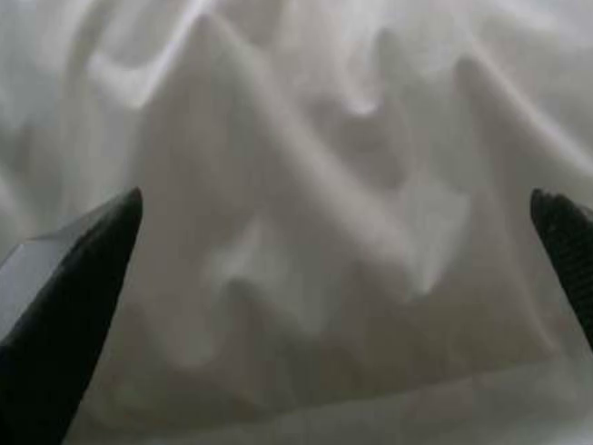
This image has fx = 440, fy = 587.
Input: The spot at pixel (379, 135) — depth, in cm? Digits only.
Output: 23
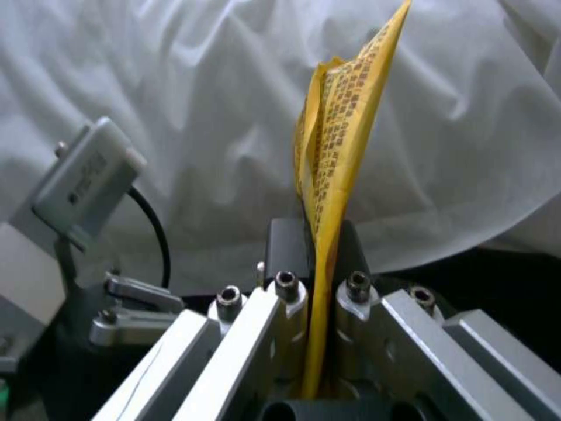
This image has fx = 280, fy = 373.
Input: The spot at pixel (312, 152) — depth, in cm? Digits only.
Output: 12
